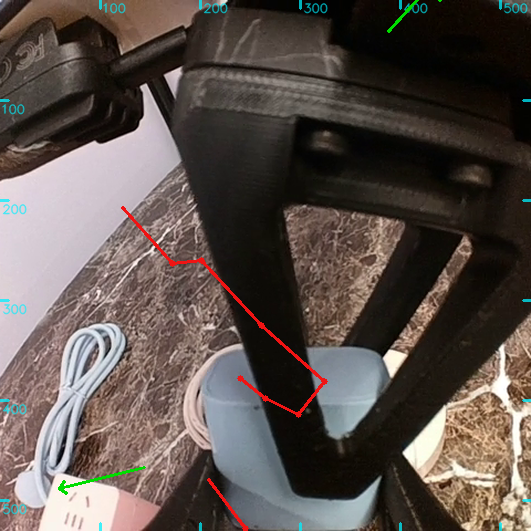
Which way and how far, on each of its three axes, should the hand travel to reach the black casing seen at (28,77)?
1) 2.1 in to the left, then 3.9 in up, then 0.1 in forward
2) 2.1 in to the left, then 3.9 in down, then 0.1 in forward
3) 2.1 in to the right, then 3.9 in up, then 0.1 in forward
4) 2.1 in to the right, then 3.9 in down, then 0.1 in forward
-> 1
